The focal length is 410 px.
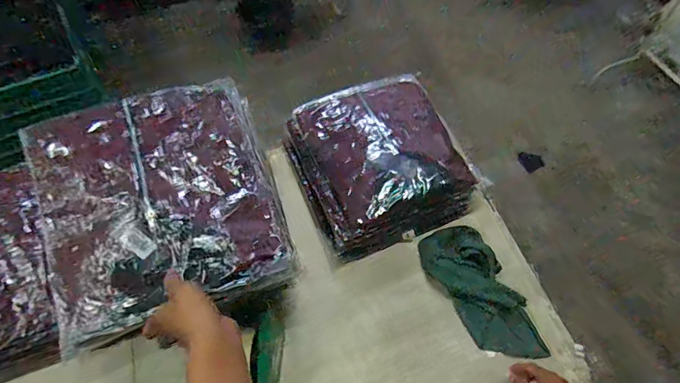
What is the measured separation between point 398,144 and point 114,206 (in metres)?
0.480

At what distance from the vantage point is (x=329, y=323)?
28.84 inches

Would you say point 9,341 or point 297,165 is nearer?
point 9,341

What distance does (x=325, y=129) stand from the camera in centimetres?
84.0

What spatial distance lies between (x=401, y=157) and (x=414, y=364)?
377 millimetres

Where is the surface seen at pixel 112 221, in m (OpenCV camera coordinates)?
(-0.297, 0.041, 0.557)

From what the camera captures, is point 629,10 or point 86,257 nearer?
point 86,257

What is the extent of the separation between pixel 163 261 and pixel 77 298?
0.386 feet

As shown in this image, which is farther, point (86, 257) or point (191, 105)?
point (191, 105)

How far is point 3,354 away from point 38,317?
6.6 centimetres

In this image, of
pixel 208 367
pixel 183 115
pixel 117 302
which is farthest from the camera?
pixel 183 115

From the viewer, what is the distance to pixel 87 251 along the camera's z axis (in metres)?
0.549

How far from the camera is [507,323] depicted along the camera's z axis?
0.704 m

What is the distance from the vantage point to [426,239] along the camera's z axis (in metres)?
0.775

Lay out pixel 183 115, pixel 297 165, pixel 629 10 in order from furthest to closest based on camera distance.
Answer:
1. pixel 629 10
2. pixel 297 165
3. pixel 183 115

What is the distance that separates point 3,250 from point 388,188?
64.9 centimetres

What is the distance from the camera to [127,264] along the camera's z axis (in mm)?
536

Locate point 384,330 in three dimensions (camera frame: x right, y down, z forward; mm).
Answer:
(82, 255, 731)

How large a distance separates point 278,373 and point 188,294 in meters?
0.324

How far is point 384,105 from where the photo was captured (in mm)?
847

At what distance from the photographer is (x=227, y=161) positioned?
24.58 inches

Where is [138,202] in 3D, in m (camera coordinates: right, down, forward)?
(-0.268, 0.016, 0.566)

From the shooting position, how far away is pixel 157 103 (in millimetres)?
654
